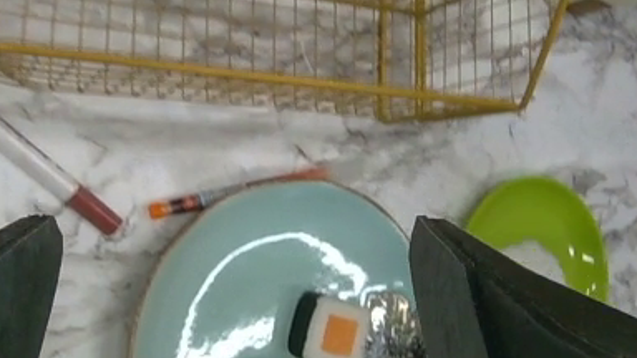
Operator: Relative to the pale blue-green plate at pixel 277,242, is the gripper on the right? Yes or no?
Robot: no
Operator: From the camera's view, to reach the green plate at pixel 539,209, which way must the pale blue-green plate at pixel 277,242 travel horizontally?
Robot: right
